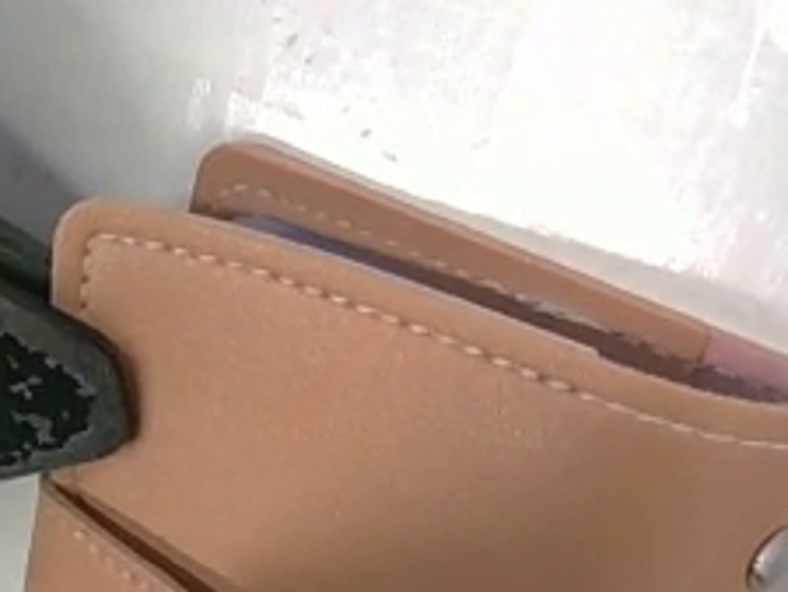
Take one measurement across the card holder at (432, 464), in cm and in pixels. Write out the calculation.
Real span ≈ 6.9 cm
Opposite edges: (116, 452), (756, 587)
Apparent span = √((756 − 116)² + (587 − 452)²) = 654 px
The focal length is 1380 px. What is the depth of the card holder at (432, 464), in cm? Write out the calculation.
Depth = focal length × real span / apparent span = 1380 × 6.9 / 654 = 14.6 cm
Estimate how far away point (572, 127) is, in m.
0.14
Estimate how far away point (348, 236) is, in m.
0.15
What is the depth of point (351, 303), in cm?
13.6
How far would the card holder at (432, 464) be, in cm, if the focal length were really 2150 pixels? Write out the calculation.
Depth = focal length × real span / apparent span = 2150 × 6.9 / 654 = 22.7 cm
